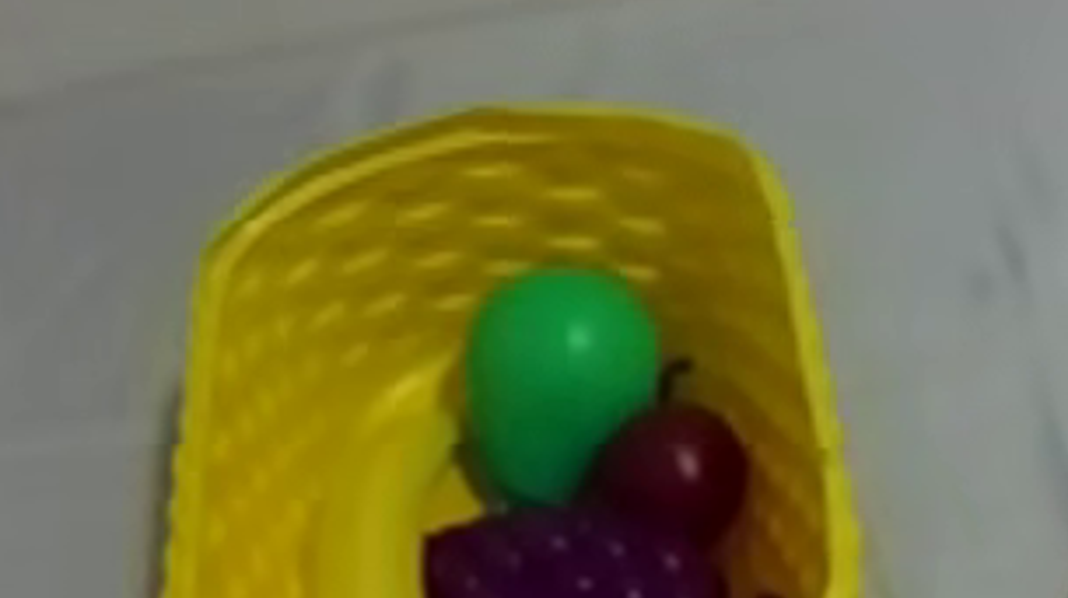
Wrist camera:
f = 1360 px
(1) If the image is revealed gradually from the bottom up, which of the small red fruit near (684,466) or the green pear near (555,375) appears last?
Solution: The green pear.
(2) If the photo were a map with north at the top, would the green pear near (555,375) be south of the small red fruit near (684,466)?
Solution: No.
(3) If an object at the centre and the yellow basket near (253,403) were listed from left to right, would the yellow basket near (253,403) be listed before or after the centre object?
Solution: Before.
